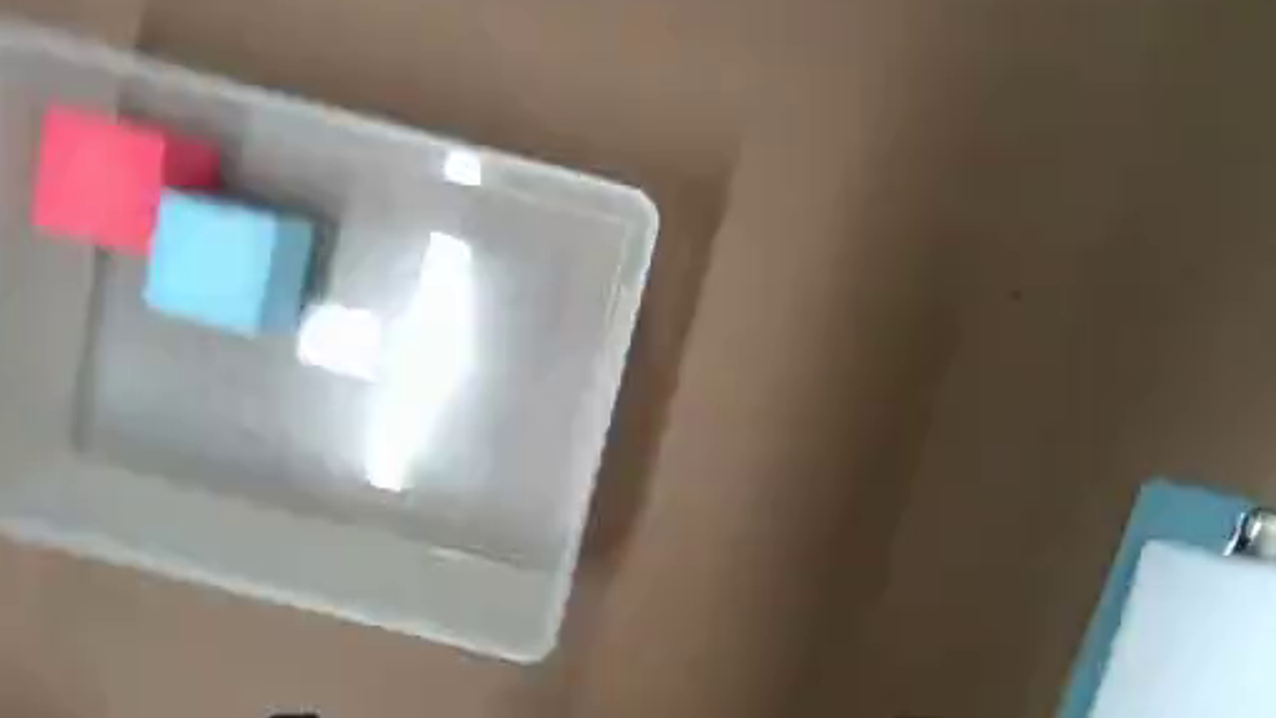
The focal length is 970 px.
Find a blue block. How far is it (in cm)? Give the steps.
Position in the image: (228, 261)
Opposite edges: (216, 326), (241, 203)
Apparent span = sqrt((241 - 216)**2 + (326 - 203)**2) = 126 px
True span ~ 6.5 cm
Depth = focal length * true span / apparent span = 970 * 6.5 / 126 = 50.0 cm
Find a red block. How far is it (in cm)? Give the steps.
Position in the image: (106, 168)
Opposite edges: (108, 245), (136, 123)
Apparent span = sqrt((136 - 108)**2 + (245 - 123)**2) = 125 px
True span ~ 6.4 cm
Depth = focal length * true span / apparent span = 970 * 6.4 / 125 = 49.7 cm
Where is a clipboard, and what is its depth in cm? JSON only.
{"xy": [1269, 661], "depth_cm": 59.3}
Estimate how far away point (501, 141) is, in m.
0.545
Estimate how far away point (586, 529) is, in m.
0.586
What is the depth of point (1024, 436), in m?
0.573
